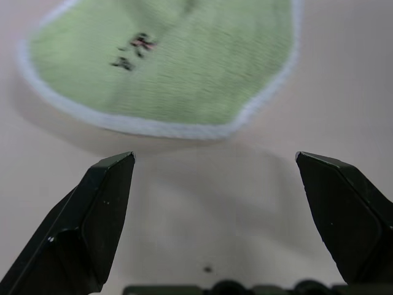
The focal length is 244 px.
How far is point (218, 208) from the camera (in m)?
0.122
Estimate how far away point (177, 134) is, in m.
0.141
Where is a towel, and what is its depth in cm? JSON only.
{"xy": [178, 68], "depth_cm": 15.5}
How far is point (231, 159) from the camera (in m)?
0.131
